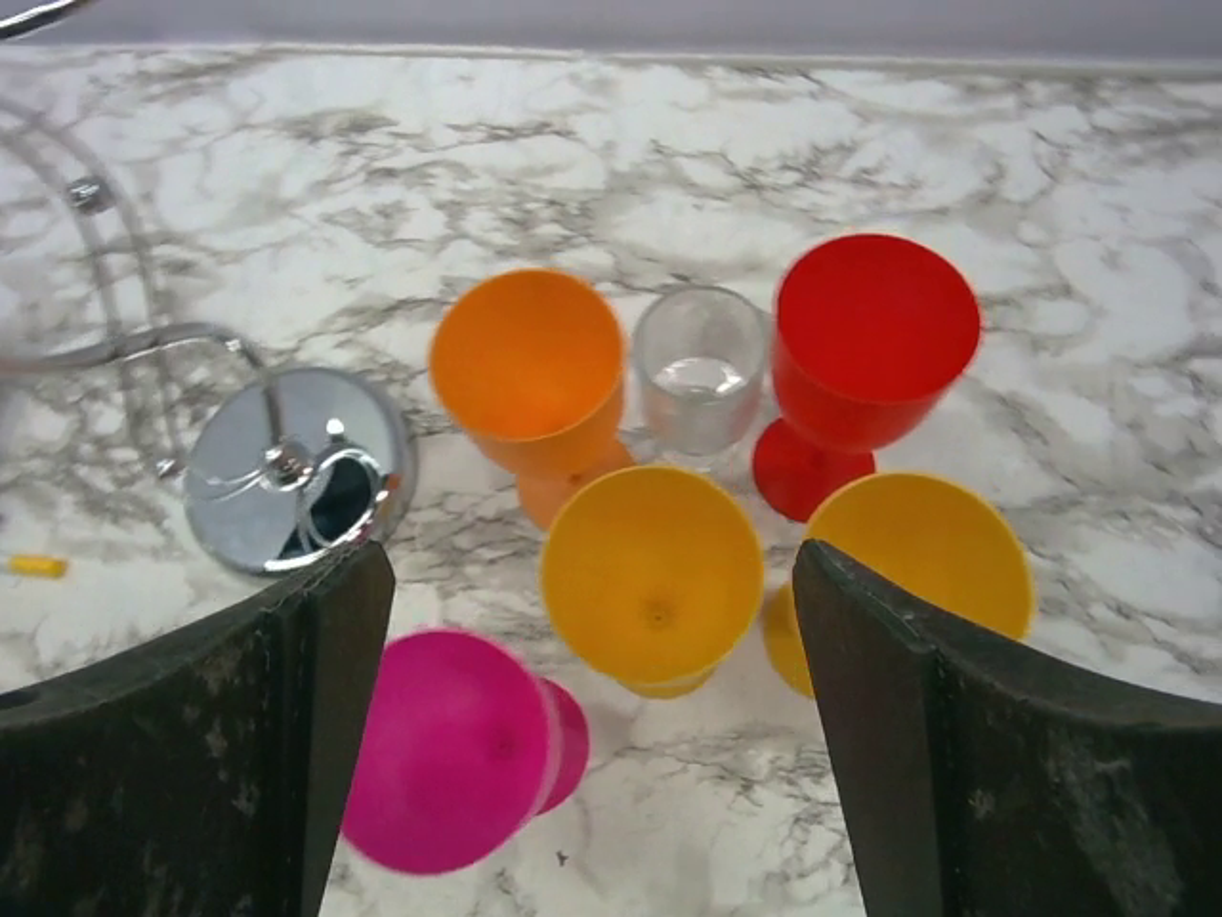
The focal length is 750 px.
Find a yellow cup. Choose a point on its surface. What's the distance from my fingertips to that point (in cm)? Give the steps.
Where the fingertips would meet: at (587, 562), depth ~ 14.9 cm
Yellow cup: at (646, 543), depth ~ 33.1 cm
Ahead = object depth - fingertip depth = 33.1 - 14.9 = 18.2 cm
Right of the fingertips ~ 1.9 cm
Down from the fingertips ~ 1.6 cm
Total distance = sqrt(ahead**2 + right**2 + down**2) = sqrt(18.2**2 + 1.9**2 + 1.6**2) = 18.4 cm
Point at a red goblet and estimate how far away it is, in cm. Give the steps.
Location: (875, 314)
Edges: (777, 312), (911, 429)
Size in pixels = sqrt((911 - 777)**2 + (429 - 312)**2) = 178 px
Physical size ~ 7.6 cm
Distance from the camera = focal length * physical size / size in pixels = 750 * 7.6 / 178 = 32.0 cm
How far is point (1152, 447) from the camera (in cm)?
44.8
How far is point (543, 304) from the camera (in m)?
0.34
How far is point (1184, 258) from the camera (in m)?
0.49
